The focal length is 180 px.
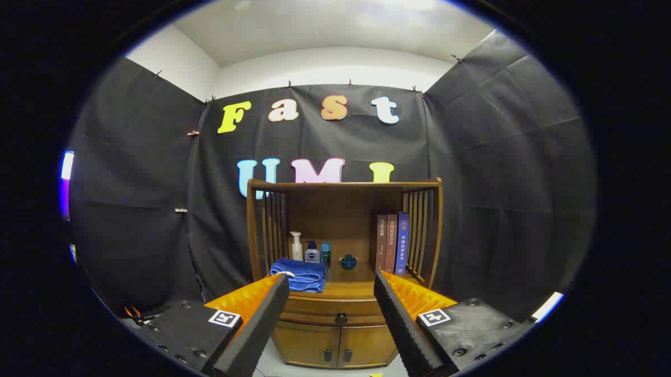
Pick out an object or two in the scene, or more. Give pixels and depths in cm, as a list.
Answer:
- cabinet [341, 281]: 56.3 cm
- curved drawer [333, 315]: 42.0 cm
- soft blue towel [299, 275]: 50.7 cm

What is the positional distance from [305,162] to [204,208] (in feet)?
2.71

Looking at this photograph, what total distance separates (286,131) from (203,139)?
0.71 meters

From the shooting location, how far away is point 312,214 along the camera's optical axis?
804 mm

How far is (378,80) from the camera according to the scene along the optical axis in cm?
123.2

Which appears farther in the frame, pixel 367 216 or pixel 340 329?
pixel 367 216

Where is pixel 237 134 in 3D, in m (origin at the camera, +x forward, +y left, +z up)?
(1.157, 0.703, 0.456)

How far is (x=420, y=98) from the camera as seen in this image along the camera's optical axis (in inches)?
45.68

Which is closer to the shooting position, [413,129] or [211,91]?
[413,129]

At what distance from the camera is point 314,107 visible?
3.833 ft

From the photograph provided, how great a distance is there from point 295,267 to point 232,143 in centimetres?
109.0

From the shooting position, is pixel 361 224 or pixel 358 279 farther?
pixel 361 224

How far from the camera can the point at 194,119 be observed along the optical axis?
1.11m

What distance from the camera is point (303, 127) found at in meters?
1.15

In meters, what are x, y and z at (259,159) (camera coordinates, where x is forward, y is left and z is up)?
(1.131, 0.496, 0.227)

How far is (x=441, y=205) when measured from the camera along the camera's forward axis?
0.43 m

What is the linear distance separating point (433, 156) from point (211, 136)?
5.364 ft

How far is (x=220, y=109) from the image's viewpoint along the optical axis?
1.19 metres
